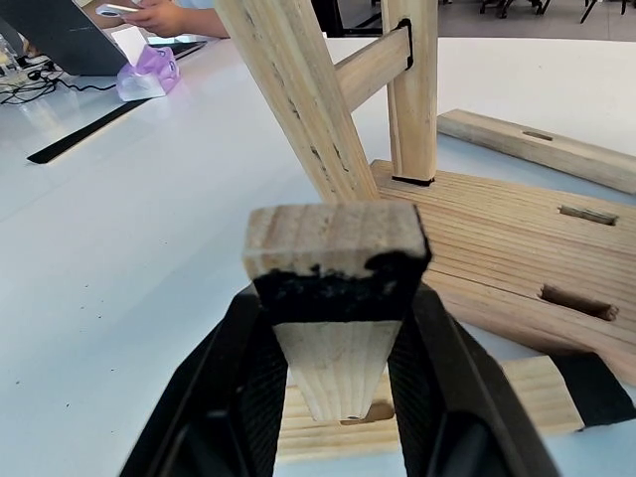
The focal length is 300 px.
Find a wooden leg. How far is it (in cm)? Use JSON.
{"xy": [413, 88], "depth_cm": 23.1}
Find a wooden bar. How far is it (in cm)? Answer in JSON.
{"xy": [372, 67], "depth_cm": 18.8}
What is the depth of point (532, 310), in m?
0.178
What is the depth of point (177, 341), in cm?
22.2
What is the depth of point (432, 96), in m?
0.237
